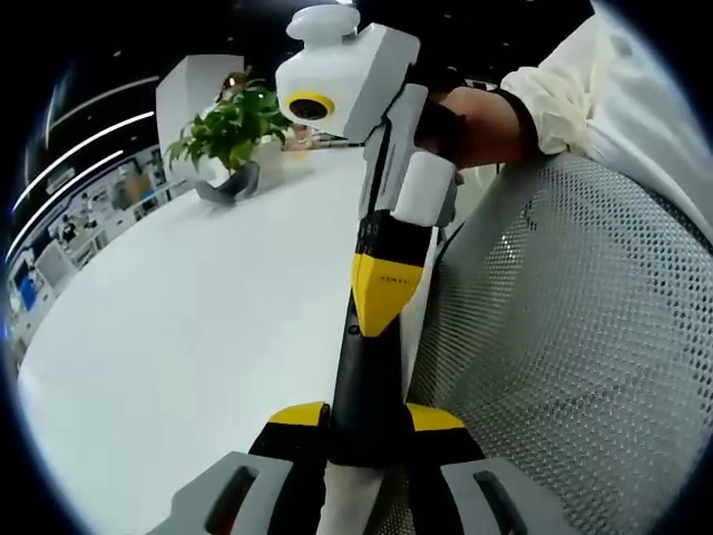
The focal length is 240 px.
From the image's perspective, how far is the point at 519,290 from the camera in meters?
0.117

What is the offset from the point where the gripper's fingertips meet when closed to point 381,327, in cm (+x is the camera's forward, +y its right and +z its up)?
(-0.8, 0.9, 3.0)

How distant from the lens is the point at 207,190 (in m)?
0.400

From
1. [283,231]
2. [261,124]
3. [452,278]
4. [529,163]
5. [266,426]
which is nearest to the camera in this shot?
[266,426]

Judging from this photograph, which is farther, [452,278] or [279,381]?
[452,278]

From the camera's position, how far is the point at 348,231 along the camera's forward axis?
1.007 ft

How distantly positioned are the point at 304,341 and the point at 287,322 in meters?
0.026

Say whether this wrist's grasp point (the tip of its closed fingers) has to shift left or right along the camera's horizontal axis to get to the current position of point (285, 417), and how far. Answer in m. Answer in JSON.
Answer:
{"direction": "left", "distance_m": 0.033}

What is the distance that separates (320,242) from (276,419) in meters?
0.230

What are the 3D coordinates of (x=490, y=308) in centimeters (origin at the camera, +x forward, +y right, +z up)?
(13.4, 7.7, -1.4)

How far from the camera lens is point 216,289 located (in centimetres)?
21.7

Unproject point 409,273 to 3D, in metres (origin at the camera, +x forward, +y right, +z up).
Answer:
(0.102, 0.018, 0.005)

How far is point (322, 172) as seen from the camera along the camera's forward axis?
2.106 ft

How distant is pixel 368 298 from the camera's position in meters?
0.107

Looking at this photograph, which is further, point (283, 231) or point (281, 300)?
point (283, 231)

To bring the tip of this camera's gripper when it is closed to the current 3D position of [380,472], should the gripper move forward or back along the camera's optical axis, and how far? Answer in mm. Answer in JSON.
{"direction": "back", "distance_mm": 33}

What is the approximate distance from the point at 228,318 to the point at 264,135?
1.785 ft

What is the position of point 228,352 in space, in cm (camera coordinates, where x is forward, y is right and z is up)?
(15.5, -11.0, -5.3)

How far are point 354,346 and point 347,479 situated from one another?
0.074 m

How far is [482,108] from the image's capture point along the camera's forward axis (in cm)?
9.8

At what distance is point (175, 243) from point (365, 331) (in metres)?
0.437

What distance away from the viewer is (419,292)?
7.84 inches

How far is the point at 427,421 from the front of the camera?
0.084 meters

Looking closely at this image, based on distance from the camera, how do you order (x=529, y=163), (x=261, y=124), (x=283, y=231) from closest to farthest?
1. (x=529, y=163)
2. (x=283, y=231)
3. (x=261, y=124)

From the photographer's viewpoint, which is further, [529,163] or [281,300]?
[281,300]

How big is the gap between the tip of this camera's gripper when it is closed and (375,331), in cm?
3.2

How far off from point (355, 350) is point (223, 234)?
33.8 centimetres
